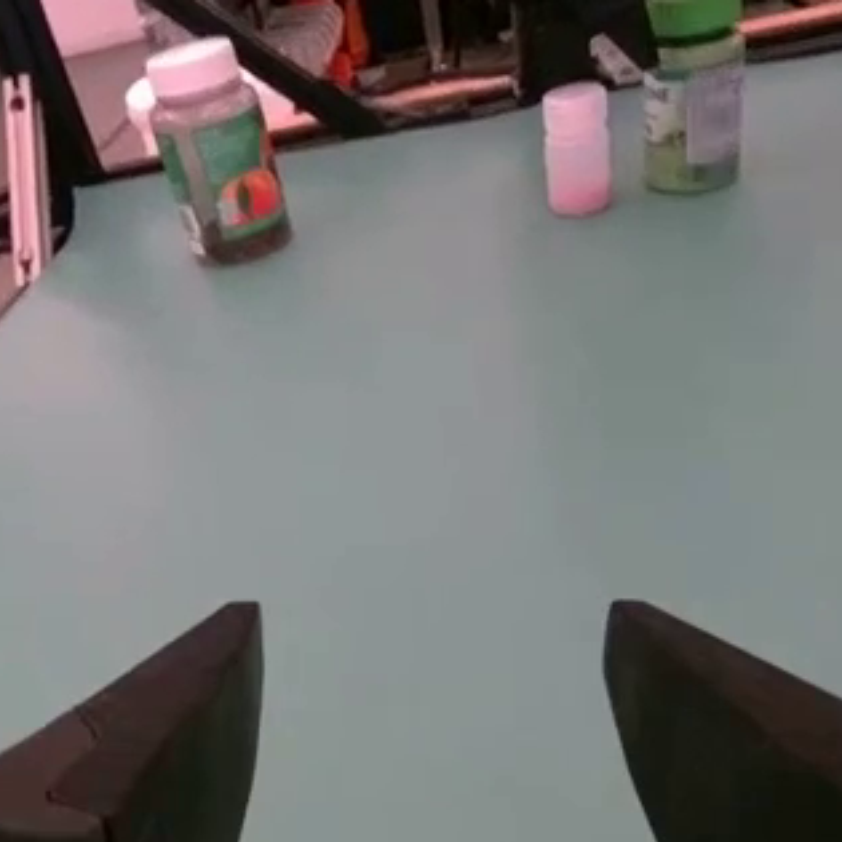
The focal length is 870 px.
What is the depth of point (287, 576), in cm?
28.8
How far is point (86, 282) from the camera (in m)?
0.544
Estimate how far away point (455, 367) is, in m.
0.372
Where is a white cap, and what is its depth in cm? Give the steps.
Location: (193, 68)
Edge pixels: (149, 82), (233, 54)
Apparent size = sqrt((233 - 149)^2 + (82 - 54)^2) = 89 px
Physical size: about 4.8 cm
Depth = focal length * physical size / apparent size = 870 * 4.8 / 89 = 46.9 cm
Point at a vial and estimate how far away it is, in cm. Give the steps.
Location: (573, 105)
Edge pixels: (574, 84), (580, 214)
Apparent size = sqrt((580 - 574)^2 + (214 - 84)^2) = 130 px
Physical size: about 6.5 cm
Depth = focal length * physical size / apparent size = 870 * 6.5 / 130 = 43.5 cm
